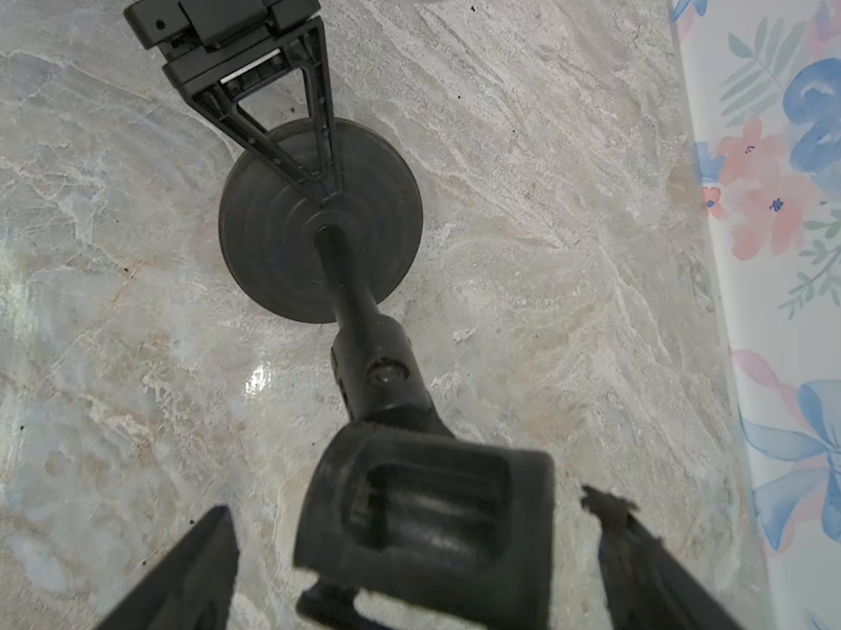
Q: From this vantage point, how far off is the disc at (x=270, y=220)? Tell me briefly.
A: Approximately 25.1 cm.
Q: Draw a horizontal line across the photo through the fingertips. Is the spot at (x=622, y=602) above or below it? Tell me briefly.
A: The spot at (x=622, y=602) appears below the fingertips in the photo.
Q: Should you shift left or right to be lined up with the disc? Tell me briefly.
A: The disc? left.
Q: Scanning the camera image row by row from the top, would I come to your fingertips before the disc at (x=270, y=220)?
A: No.
